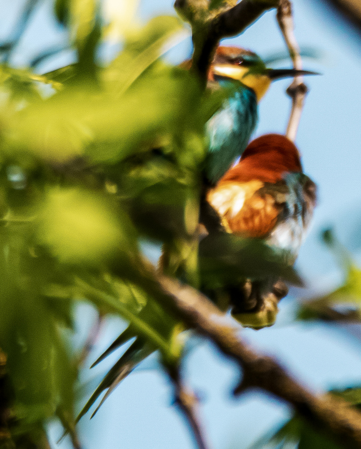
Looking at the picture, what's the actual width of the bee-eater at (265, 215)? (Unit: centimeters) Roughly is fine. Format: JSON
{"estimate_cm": 6}
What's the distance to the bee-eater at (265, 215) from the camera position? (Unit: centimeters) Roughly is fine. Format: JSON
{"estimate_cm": 50}
